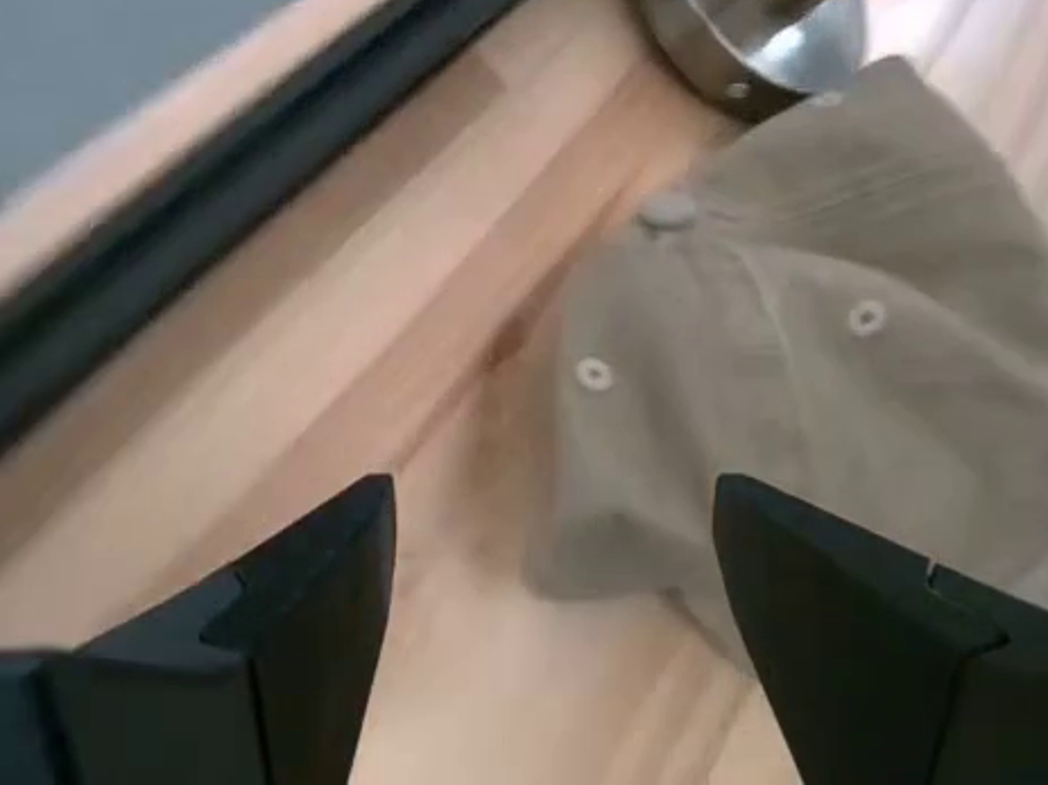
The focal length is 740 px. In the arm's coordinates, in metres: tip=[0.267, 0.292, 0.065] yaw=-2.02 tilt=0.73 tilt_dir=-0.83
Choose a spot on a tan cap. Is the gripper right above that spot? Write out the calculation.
Tan cap: pixel (822, 344)
Where the gripper would land: (437, 560)
Offset right in the picture ≈ 0.073 m
Offset up in the picture ≈ 0.043 m
Picture right, in the arm's axes = (cos(yaw), sin(yaw)) = (cos(-2.02), sin(-2.02)) = (-0.434, -0.901)
Picture up, in the arm's axes = (-sin(yaw), cos(yaw)) = (0.901, -0.434)
Move = offset right × picture right + offset up × picture up = 0.073 × (-0.434, -0.901) + 0.043 × (0.901, -0.434) = (0.007, -0.084) m
Goal = tip + move = (0.267, 0.292) + (0.007, -0.084) = (0.274, 0.208) m
Length of the move = √(0.007² + (-0.084)²) = 0.084 m
Lined up (within 0.02 m)? 0.084 ≥ 0.02, so no
